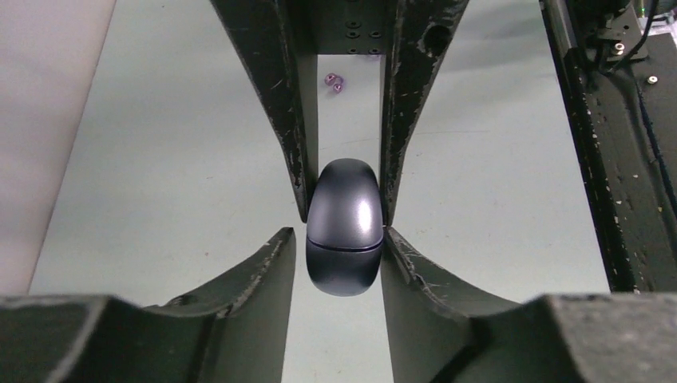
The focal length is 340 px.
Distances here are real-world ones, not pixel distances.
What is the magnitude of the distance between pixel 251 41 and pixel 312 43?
0.045 meters

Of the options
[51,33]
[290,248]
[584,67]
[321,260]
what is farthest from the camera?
[51,33]

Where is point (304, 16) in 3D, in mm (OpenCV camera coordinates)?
(-13, -65, 126)

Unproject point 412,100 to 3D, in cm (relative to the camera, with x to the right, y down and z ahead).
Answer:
(2.3, -3.0, 11.2)

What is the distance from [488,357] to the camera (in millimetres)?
52

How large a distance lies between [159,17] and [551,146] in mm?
646

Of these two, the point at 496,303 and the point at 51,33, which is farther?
the point at 51,33

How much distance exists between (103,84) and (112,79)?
16mm

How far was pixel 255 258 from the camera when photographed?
0.106 meters

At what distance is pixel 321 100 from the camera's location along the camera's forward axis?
0.483 metres

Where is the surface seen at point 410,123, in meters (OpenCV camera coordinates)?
(0.024, -0.023, 0.117)

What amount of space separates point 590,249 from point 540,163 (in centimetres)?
10.8

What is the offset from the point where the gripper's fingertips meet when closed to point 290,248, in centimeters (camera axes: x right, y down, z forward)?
(-2.1, 0.6, 0.6)

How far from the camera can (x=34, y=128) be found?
47.5 centimetres

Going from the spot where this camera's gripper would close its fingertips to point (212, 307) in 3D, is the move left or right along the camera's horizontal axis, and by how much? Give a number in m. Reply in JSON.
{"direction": "left", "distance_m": 0.023}

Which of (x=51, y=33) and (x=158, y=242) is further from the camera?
(x=51, y=33)

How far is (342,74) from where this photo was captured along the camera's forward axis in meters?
0.491

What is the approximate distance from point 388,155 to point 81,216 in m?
0.522

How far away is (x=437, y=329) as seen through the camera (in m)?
0.067

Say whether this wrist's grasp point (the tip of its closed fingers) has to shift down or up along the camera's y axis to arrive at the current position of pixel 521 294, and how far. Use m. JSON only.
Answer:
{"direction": "down", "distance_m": 0.090}

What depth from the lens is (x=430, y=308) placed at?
7.1cm

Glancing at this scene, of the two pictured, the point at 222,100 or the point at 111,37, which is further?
the point at 111,37

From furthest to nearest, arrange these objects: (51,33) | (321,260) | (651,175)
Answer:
(51,33) > (651,175) > (321,260)

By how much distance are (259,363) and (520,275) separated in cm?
35.3

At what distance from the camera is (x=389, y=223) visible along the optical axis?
0.144 m

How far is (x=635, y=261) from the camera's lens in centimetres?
35.5

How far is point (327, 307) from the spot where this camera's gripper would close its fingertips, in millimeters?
264
